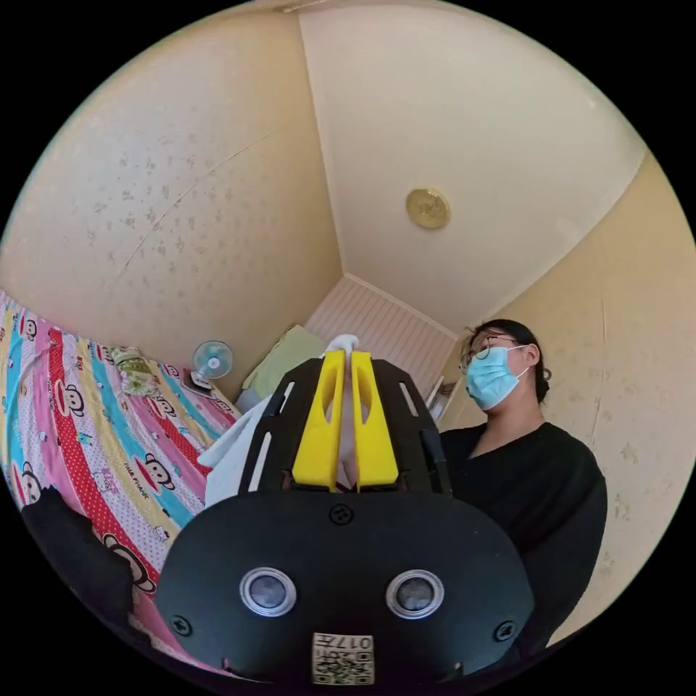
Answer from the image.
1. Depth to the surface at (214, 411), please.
132.5 centimetres
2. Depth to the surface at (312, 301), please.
298.2 centimetres
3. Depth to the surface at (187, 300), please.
127.6 centimetres
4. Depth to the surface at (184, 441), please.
82.0 centimetres
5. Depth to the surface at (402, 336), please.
292.7 centimetres
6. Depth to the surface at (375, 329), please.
298.6 centimetres
